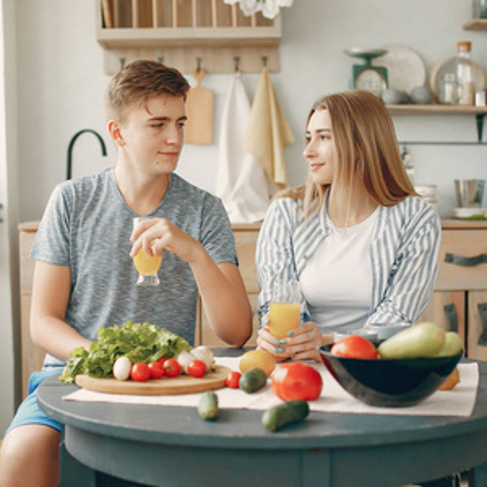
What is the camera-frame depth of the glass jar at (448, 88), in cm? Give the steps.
Opposite edges: (449, 73), (449, 104)
Actual size across the line of sight ~ 15.1 cm
Size in the image = 104 - 73 = 31 px
Focal length ~ 760 px
Depth = focal length * actual size / size in the image = 760 * 15.1 / 31 = 370.2 cm
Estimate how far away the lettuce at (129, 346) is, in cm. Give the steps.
Opposite edges: (59, 378), (183, 338)
Actual size across the line of sight ~ 25.7 cm
Size in the image = sqrt((183 - 59)**2 + (378 - 338)**2) = 130 px
Depth = focal length * actual size / size in the image = 760 * 25.7 / 130 = 150.2 cm
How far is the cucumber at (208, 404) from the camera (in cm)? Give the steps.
Opposite edges: (208, 391), (208, 420)
Actual size across the line of sight ~ 4.6 cm
Size in the image = 420 - 391 = 29 px
Depth = focal length * actual size / size in the image = 760 * 4.6 / 29 = 120.6 cm
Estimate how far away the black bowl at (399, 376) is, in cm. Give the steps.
Opposite edges: (319, 353), (460, 360)
Actual size across the line of sight ~ 22.6 cm
Size in the image = sqrt((460 - 319)**2 + (360 - 353)**2) = 141 px
Depth = focal length * actual size / size in the image = 760 * 22.6 / 141 = 121.8 cm
